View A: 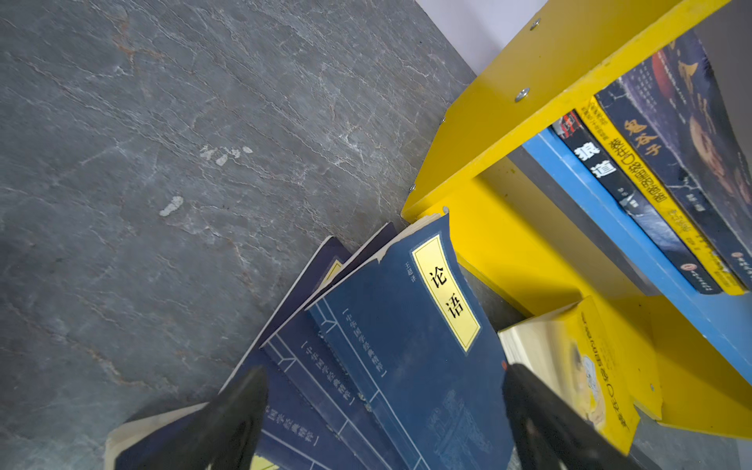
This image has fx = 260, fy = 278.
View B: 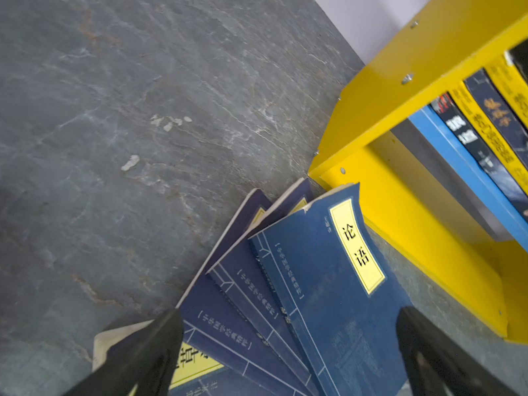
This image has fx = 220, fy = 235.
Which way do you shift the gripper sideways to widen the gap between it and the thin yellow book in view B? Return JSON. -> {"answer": "left"}
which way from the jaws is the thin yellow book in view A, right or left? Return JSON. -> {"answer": "right"}
